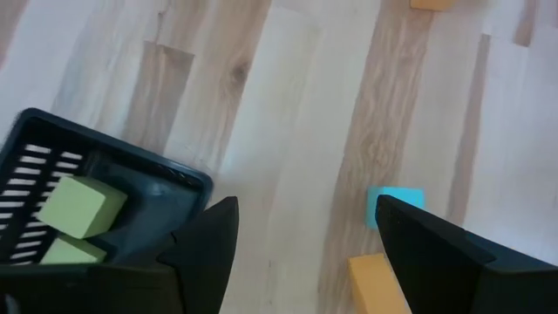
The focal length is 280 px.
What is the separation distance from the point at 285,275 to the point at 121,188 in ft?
0.442

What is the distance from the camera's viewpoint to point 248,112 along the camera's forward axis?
0.217m

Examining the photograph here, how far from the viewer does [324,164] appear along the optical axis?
21.8 centimetres

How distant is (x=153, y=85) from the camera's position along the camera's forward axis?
0.701ft

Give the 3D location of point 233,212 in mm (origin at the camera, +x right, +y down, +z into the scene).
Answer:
(-16, 18, 95)

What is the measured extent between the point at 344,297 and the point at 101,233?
182mm

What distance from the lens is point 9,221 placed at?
0.163 meters

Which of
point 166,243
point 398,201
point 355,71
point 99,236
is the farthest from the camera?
point 355,71

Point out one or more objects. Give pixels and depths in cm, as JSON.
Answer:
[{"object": "orange block", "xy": [376, 281], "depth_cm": 19.4}, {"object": "black slotted bin", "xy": [155, 202], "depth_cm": 20.3}]

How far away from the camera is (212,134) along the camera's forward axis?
21.3cm

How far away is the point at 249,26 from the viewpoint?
0.224m

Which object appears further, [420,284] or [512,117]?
[512,117]

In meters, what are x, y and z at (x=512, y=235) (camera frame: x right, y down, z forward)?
(0.184, 0.061, 0.223)

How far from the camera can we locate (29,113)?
15.2 centimetres

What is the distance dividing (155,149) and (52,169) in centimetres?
6.2

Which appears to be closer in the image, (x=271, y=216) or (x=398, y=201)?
(x=398, y=201)

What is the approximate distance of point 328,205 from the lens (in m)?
0.215

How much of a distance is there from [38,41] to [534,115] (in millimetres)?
398
